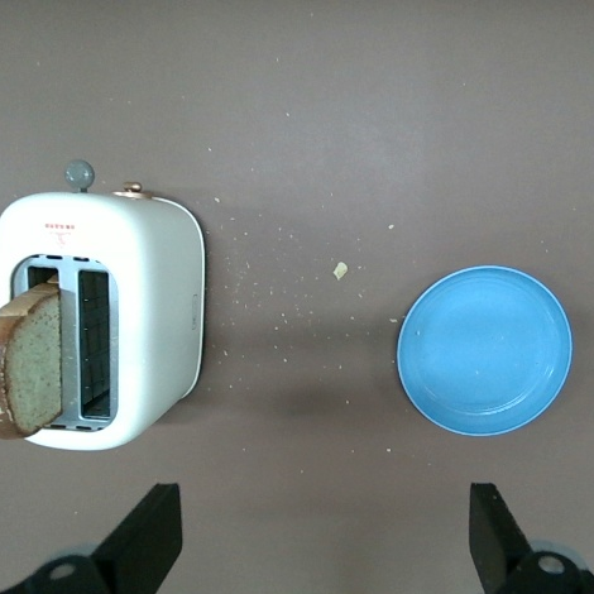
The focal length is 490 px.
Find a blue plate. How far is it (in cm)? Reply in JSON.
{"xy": [484, 354], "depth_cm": 57.1}
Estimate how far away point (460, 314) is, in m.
0.562
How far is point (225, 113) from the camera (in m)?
0.529
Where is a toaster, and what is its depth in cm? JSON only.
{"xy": [124, 252], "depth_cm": 39.6}
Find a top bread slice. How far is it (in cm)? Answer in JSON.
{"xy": [18, 353], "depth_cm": 35.2}
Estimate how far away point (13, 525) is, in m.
0.610
